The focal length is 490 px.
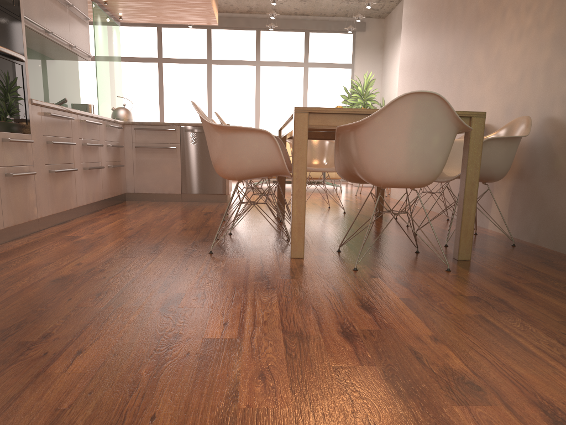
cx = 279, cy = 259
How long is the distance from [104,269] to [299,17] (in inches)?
368

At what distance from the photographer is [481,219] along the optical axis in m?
4.16

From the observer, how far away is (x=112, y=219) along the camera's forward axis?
4138 millimetres

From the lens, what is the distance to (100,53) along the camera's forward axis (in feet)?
23.0

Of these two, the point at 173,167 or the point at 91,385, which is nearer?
the point at 91,385

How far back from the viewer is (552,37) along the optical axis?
3185 millimetres

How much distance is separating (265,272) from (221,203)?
11.2 ft

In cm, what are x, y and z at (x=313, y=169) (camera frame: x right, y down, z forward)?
(34, -90, 483)

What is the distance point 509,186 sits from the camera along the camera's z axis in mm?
3700

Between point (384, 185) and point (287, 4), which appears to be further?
point (287, 4)

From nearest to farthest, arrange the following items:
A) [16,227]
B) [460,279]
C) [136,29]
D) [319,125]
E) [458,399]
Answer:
[458,399] → [460,279] → [319,125] → [16,227] → [136,29]

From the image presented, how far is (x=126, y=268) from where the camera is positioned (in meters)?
2.42

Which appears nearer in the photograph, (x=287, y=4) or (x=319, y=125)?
(x=319, y=125)

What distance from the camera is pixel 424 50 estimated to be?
18.5 feet

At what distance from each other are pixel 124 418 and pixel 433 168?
6.26ft

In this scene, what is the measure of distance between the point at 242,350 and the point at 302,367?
20 cm

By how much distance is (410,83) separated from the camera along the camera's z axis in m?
6.13

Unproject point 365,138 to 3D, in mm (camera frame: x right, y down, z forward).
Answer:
(422, -595, 2385)

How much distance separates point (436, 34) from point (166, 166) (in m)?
3.33

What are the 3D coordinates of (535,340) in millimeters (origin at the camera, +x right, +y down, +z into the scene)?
(821, 258, 1562)

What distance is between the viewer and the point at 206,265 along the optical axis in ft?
8.21

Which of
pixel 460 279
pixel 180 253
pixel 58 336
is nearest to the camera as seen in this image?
pixel 58 336

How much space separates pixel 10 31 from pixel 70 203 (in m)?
1.37
